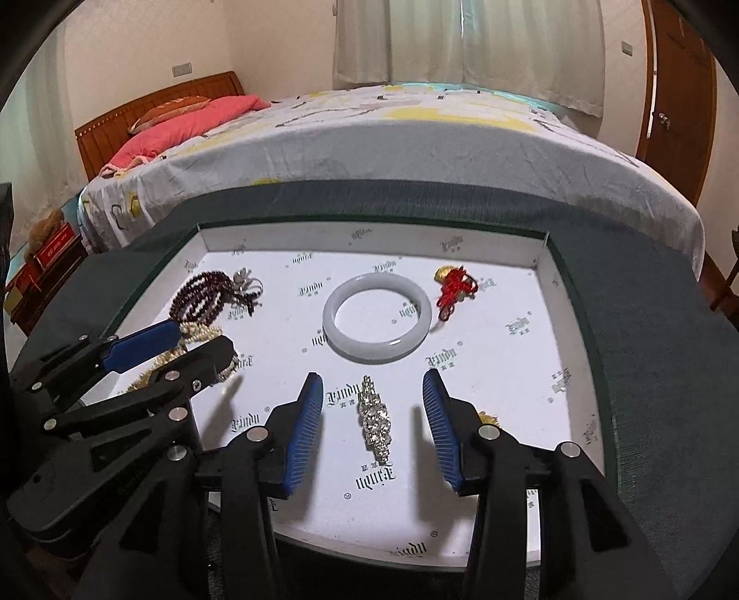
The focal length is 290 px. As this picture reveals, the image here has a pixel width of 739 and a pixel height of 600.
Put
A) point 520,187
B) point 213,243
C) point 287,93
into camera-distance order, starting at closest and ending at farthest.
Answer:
point 213,243, point 520,187, point 287,93

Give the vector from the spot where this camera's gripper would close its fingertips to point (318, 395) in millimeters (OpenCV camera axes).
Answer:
(-24, 0, -14)

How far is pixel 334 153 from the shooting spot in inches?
15.59

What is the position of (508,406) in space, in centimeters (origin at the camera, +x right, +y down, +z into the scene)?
(7.3, 5.2, 13.4)

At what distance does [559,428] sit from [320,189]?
39.0 centimetres

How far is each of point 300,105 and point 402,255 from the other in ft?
3.520

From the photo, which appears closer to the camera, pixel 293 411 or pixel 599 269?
pixel 293 411

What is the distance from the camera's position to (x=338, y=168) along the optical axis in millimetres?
405

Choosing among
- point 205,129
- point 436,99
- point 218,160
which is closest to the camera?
point 218,160

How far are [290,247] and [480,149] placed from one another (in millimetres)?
292

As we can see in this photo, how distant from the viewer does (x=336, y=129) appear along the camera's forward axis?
379 millimetres

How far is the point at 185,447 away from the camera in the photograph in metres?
0.064

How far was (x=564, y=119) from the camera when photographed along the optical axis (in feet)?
3.692

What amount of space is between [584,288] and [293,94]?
212.1 cm

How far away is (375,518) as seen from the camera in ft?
0.336

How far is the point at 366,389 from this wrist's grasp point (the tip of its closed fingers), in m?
0.021

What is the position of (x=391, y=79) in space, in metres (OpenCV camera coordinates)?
(0.109, -1.377, 1.281)

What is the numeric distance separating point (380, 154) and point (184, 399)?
15.82 inches

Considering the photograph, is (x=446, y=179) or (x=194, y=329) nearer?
(x=194, y=329)

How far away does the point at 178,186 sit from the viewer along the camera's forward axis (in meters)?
0.513

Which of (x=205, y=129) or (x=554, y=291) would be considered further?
(x=205, y=129)

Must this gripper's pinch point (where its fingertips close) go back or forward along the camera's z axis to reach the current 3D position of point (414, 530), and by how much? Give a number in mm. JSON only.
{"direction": "back", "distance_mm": 32}

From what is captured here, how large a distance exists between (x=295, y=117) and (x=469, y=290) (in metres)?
0.695

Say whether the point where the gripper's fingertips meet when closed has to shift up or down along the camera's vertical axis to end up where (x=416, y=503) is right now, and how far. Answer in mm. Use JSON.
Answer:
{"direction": "down", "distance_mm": 52}

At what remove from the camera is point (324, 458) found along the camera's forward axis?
4.91 inches

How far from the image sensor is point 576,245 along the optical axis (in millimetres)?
245

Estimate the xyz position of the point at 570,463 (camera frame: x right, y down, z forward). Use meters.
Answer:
(0.056, 0.044, 0.057)
